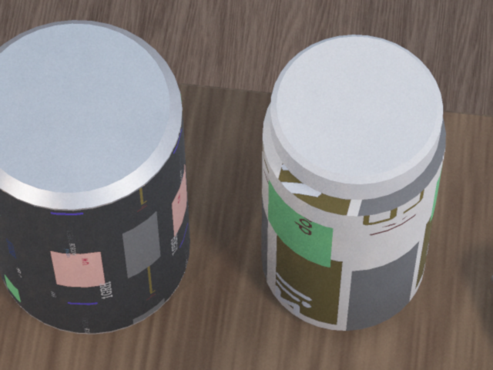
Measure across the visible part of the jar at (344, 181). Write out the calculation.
True size ≈ 6.1 cm
Opposite edges: (262, 180), (438, 184)
Size in pixels = √((438 − 262)² + (184 − 180)²) = 176 px
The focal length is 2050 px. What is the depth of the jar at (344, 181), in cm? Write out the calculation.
Distance = focal length × true size / size in pixels = 2050 × 6.1 / 176 = 71.1 cm
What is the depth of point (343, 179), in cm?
66.7
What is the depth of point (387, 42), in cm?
69.1
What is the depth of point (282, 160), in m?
0.682
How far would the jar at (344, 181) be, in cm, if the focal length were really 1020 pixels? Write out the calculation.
Distance = focal length × true size / size in pixels = 1020 × 6.1 / 176 = 35.4 cm
